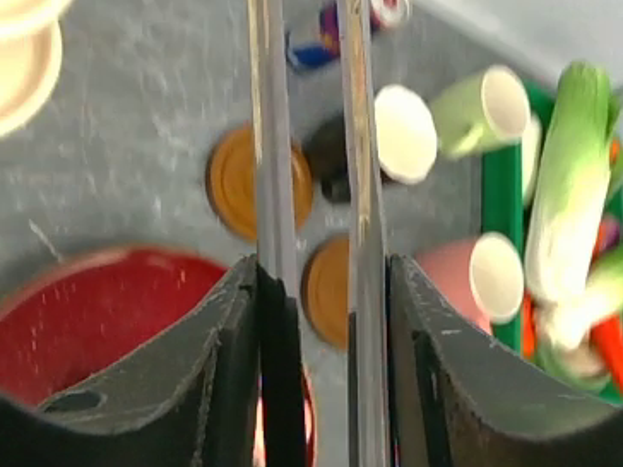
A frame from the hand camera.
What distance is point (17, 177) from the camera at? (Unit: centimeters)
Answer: 49.1 cm
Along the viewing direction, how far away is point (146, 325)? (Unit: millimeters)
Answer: 531 mm
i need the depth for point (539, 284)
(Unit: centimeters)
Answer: 71.6 cm
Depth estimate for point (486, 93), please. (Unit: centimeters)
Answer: 70.7 cm
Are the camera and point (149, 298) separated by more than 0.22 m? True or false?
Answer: true
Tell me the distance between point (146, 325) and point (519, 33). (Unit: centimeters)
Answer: 65.3 cm
